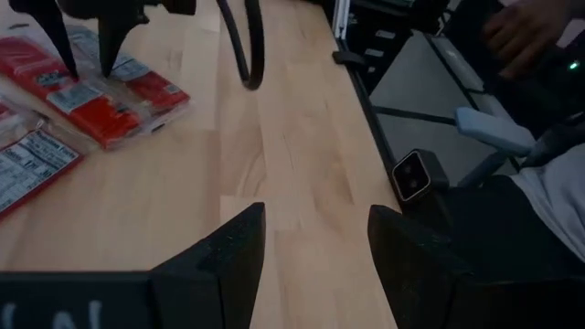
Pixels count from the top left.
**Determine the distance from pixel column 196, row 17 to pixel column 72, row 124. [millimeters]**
~243 millimeters.

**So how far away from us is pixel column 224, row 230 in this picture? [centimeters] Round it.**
~8 centimeters.

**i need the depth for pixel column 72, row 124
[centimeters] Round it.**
~26 centimeters.

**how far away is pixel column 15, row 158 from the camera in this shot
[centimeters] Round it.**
~22 centimeters.

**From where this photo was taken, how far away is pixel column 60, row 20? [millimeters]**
~238 millimeters.

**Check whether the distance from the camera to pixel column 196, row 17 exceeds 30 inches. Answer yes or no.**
No.

